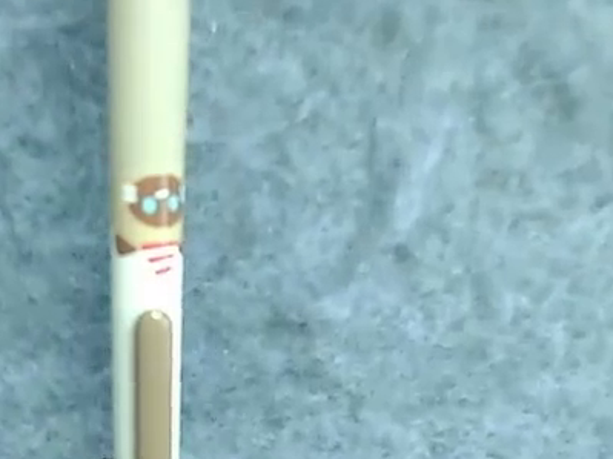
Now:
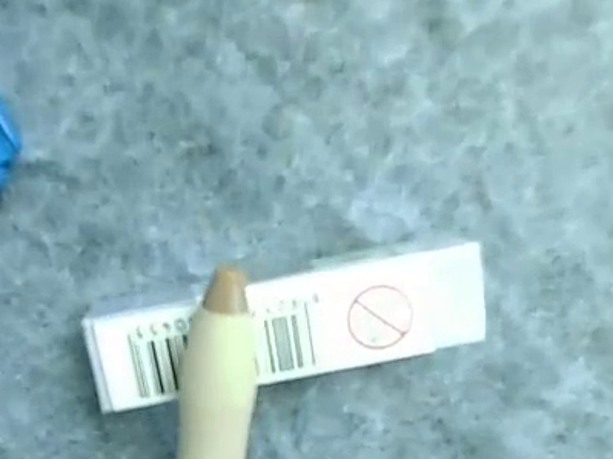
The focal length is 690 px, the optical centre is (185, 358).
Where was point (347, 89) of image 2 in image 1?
out of view
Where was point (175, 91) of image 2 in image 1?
out of view
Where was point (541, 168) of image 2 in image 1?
out of view
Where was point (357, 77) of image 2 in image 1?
out of view
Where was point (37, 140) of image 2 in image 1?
out of view
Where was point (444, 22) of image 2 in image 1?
out of view
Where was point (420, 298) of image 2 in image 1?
out of view
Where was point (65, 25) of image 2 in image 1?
out of view
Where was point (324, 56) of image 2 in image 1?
out of view
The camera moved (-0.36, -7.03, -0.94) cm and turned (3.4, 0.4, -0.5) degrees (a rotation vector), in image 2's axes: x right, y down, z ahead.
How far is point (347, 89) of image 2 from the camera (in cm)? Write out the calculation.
In image 1: out of view, so can't triangulate
Depth ≈ 11.0 cm
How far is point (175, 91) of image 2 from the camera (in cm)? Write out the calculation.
In image 1: out of view, so can't triangulate
Depth ≈ 10.9 cm
